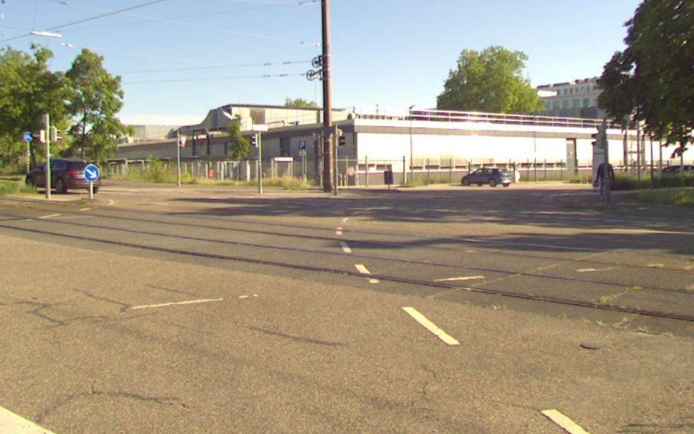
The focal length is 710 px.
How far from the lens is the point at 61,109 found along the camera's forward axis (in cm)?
5693

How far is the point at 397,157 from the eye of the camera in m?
64.9

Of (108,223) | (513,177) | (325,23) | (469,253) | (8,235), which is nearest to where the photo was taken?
(469,253)

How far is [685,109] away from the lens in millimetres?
27435

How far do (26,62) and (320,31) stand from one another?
46.3 metres

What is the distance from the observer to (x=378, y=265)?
10.6 metres

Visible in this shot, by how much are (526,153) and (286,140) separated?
2577 centimetres

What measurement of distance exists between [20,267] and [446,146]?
6006 cm

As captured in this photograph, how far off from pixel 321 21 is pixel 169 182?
53.7ft

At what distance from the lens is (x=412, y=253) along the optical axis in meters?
12.1

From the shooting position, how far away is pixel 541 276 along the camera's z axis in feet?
31.0

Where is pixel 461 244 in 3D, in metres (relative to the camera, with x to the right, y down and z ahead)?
(2.13, 0.48, 13.38)

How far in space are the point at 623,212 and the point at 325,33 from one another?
720 inches

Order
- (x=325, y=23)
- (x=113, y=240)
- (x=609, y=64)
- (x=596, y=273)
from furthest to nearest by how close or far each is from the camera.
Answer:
(x=325, y=23) > (x=609, y=64) > (x=113, y=240) > (x=596, y=273)

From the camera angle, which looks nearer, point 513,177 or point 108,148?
point 108,148

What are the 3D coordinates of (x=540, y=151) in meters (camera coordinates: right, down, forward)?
(21.01, -7.01, 77.42)

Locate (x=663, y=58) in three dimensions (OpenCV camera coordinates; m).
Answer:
(12.23, -5.96, 27.30)

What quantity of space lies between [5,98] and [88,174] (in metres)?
34.2

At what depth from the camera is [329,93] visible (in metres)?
37.3

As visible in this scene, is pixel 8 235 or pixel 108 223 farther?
pixel 108 223

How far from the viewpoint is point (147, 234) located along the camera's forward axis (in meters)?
15.7

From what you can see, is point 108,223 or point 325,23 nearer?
point 108,223

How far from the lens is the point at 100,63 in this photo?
188ft
